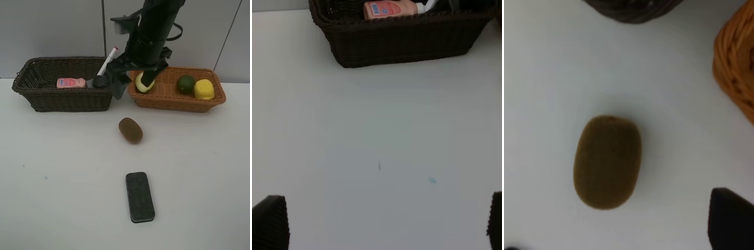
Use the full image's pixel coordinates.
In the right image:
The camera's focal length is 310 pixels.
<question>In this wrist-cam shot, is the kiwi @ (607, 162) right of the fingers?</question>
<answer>yep</answer>
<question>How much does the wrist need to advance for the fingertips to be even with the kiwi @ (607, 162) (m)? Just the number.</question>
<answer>0.115</answer>
